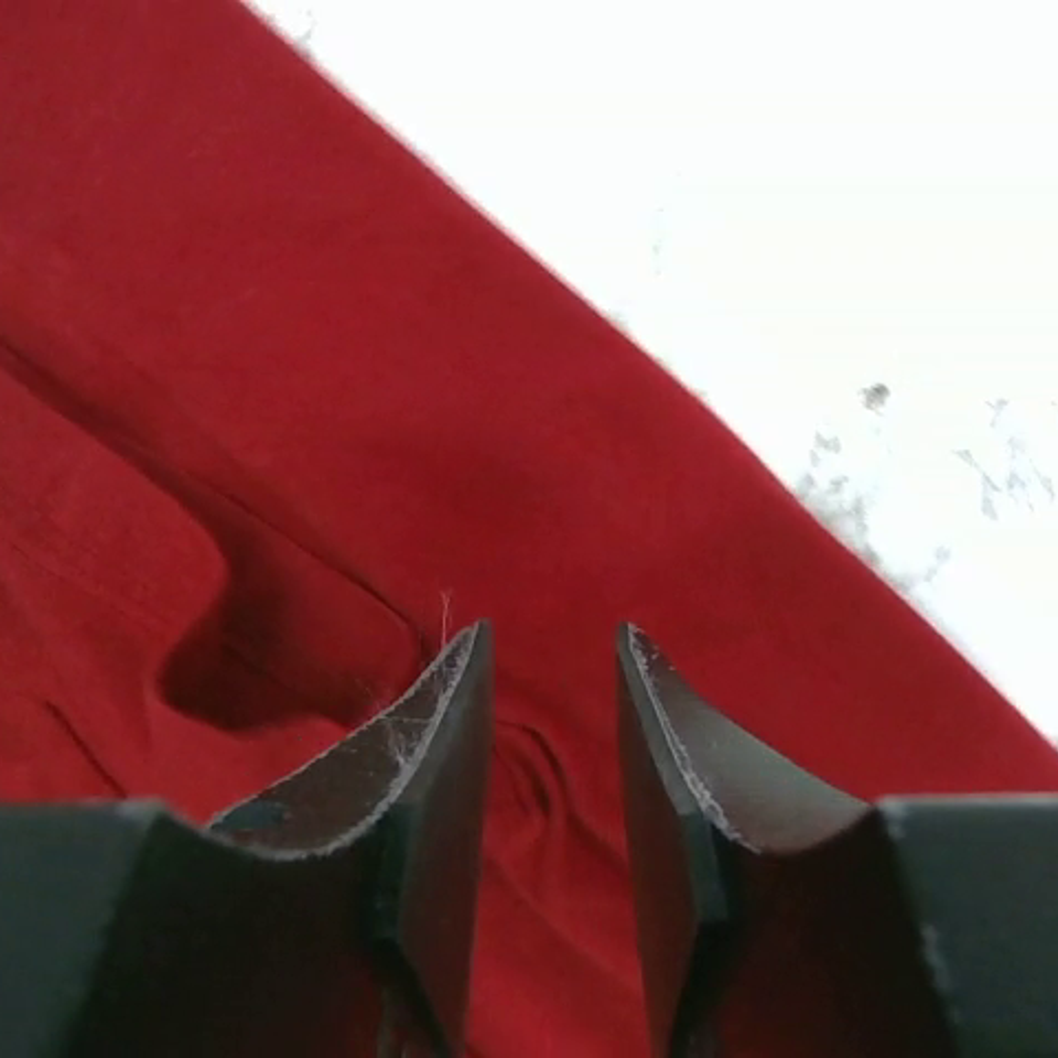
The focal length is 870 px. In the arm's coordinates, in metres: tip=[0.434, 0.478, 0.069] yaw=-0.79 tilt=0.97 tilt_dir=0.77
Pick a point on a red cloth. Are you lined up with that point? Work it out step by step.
Red cloth: at (221, 397)
Spot straight below the gripper: (549, 645)
Error right in the image ≈ -0.070 m
Error up in the image ≈ 0.052 m
Image right, in the arm's axes = (cos(yaw), sin(yaw)) = (cos(-0.79), sin(-0.79)) = (0.704, -0.710)
Image up, in the arm's axes = (-sin(yaw), cos(yaw)) = (0.710, 0.704)
Move = error right × image right + error up × image up = -0.070 × (0.704, -0.710) + 0.052 × (0.710, 0.704) = (-0.012, 0.086) m
Goal = tip + move = (0.434, 0.478) + (-0.012, 0.086) = (0.422, 0.564) m
Length of the move = √((-0.012)² + 0.086²) = 0.087 m
Lined up (within 0.02 m)? 0.087 ≥ 0.02, so no
